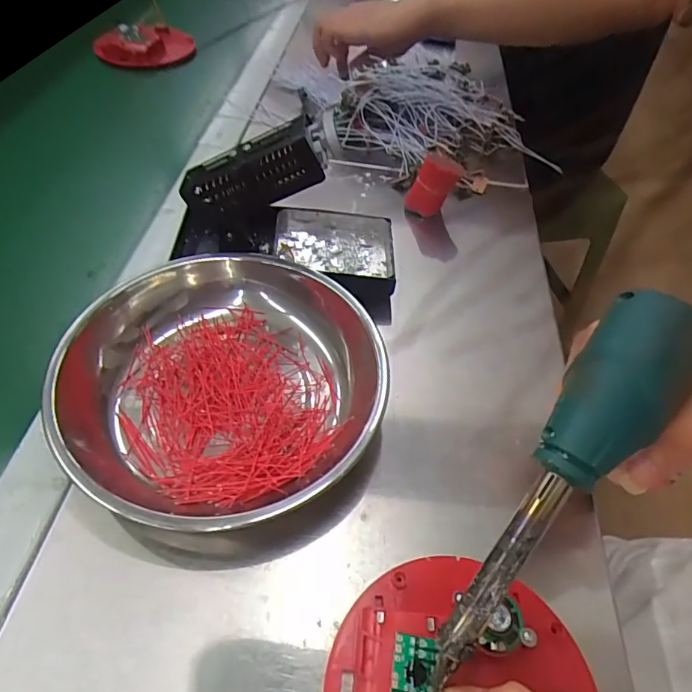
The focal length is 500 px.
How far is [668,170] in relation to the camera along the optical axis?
987mm

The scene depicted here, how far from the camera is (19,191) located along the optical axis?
0.841 m

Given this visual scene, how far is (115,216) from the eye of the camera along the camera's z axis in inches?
36.72

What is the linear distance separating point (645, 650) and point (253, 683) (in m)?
0.257

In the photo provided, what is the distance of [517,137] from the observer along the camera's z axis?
1.825 ft

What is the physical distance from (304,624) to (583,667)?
0.133 meters

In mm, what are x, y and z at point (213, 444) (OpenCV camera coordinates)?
(-78, 58, 296)

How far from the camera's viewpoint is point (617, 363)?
208 millimetres

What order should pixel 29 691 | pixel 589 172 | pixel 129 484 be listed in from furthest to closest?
pixel 589 172 > pixel 129 484 > pixel 29 691

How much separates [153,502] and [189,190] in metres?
0.200

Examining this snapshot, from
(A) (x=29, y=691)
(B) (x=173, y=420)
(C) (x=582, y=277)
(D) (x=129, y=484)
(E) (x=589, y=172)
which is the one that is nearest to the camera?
(A) (x=29, y=691)

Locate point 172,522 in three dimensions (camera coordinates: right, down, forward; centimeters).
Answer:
(-8.3, 8.4, 23.8)

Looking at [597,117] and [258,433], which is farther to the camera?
[597,117]

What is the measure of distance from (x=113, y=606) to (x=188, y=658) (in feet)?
0.149

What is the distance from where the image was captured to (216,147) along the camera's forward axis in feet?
1.673

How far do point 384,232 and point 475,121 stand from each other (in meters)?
0.207

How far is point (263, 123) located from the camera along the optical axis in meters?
0.549

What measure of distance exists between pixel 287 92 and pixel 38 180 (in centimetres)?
50.0

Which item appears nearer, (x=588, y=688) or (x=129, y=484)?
(x=588, y=688)

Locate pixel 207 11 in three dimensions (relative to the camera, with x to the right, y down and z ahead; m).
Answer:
(-0.252, -0.607, 0.906)

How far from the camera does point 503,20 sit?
518 mm

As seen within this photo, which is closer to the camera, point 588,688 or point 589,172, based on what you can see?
point 588,688

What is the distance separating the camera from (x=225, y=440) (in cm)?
29.8
